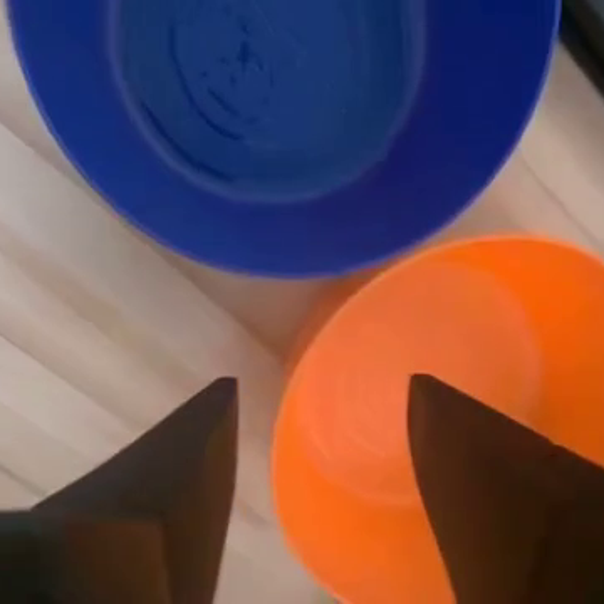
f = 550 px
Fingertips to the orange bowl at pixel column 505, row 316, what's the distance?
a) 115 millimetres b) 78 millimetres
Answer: a
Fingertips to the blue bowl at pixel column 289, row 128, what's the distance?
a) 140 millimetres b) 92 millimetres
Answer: b
